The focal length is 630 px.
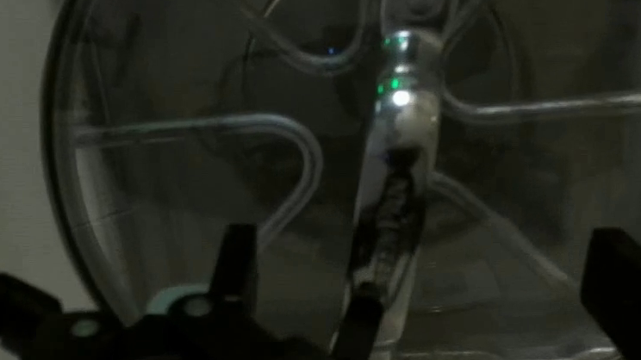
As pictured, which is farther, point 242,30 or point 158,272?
point 158,272

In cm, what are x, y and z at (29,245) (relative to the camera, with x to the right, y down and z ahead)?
(-11.6, 2.6, 24.8)

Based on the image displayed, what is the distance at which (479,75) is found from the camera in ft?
0.726

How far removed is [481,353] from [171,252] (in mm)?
131

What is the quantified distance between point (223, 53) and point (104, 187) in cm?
6.8

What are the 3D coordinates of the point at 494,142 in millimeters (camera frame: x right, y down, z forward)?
(62, -13, 228)

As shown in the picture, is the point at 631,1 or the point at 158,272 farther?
the point at 158,272

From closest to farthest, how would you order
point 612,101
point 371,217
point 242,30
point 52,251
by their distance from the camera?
point 371,217 < point 612,101 < point 242,30 < point 52,251

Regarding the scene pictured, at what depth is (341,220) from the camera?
0.750 ft

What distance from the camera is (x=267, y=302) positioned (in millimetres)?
249

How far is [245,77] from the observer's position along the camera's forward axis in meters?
0.225

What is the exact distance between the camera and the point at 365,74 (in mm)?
197

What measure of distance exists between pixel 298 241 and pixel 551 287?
9.8cm

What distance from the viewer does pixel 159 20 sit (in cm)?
22.4

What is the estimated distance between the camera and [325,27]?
0.220 metres

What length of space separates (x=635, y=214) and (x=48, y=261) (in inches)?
8.87

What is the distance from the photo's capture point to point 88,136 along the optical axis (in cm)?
21.0
